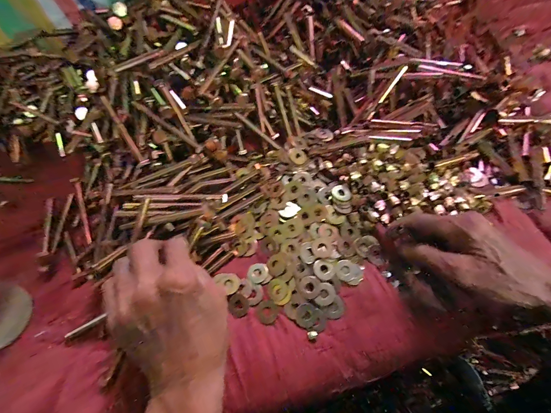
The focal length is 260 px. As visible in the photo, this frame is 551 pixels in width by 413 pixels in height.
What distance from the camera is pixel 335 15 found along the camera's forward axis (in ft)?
1.35

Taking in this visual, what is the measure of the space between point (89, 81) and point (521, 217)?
2.037ft

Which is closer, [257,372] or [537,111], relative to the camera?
[257,372]

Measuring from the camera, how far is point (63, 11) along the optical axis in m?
0.44

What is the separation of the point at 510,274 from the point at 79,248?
1.533 ft

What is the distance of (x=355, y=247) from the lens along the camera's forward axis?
31.7cm

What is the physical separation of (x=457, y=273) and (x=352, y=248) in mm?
110

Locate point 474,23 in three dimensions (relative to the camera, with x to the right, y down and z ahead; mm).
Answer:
(399, -367, 524)

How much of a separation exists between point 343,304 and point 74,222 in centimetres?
35.9

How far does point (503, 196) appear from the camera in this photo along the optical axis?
33.3 centimetres

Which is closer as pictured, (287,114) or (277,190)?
(277,190)

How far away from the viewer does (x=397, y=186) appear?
0.33 metres

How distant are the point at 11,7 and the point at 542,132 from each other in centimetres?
80.2

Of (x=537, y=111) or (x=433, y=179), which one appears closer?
(x=433, y=179)

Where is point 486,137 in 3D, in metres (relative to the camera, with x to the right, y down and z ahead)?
(0.296, -0.097, 0.363)

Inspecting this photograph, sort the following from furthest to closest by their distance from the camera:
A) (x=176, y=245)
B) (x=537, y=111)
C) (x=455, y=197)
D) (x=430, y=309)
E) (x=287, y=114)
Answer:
(x=537, y=111), (x=287, y=114), (x=455, y=197), (x=430, y=309), (x=176, y=245)

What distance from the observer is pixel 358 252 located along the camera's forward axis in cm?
31.4

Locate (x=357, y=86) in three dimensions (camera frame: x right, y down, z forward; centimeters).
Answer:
(12.5, -18.1, 39.9)

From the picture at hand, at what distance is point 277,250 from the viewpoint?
1.038ft

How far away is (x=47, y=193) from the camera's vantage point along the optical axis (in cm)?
39.2

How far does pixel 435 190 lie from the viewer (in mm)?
337

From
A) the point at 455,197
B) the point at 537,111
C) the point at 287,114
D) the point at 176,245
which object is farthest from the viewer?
the point at 537,111

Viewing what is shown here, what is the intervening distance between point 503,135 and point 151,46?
1.633 ft
